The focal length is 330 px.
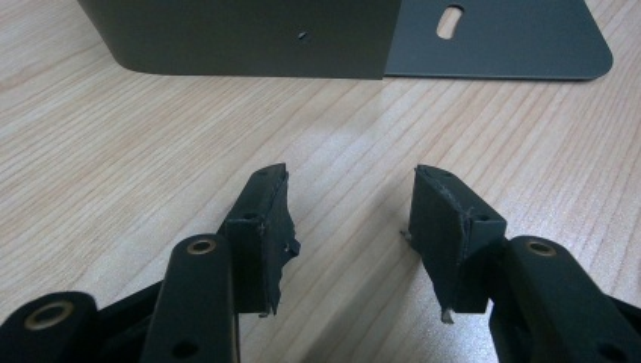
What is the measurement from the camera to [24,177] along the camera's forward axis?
11.6 cm

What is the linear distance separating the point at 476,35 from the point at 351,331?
0.14 metres

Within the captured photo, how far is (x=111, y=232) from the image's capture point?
108 mm

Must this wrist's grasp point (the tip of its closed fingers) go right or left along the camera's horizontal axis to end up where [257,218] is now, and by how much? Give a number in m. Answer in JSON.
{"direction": "left", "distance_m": 0.023}

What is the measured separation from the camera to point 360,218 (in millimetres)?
111

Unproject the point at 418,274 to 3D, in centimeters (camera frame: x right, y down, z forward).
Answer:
(3.0, 2.9, 10.3)

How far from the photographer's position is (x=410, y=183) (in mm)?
117

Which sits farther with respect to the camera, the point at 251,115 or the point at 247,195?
the point at 251,115

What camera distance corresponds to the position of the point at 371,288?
0.330 ft

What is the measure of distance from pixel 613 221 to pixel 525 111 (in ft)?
0.16

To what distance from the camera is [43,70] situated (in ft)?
0.46

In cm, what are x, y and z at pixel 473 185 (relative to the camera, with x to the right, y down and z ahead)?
(5.5, 0.1, 11.7)

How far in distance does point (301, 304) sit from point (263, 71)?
0.09m

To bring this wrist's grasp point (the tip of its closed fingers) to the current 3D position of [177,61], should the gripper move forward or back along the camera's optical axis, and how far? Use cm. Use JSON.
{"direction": "forward", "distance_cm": 1.8}

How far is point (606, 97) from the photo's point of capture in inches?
5.30

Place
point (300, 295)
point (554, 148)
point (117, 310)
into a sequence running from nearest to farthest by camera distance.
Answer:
point (117, 310)
point (300, 295)
point (554, 148)

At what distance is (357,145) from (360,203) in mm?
23

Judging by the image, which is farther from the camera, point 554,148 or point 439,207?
point 554,148

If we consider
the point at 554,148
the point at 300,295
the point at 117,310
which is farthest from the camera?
the point at 554,148

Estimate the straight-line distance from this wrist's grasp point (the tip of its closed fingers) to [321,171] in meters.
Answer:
0.01

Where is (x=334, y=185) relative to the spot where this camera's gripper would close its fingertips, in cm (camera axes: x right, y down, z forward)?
(-0.5, -0.6, 0.3)

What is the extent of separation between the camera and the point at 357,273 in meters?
0.10

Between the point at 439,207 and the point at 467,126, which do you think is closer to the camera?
the point at 439,207

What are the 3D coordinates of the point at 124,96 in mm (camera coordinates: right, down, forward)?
(-80, -35, 133)

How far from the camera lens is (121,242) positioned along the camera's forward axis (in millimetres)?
106

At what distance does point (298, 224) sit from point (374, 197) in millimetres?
28

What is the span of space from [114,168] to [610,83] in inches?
7.94
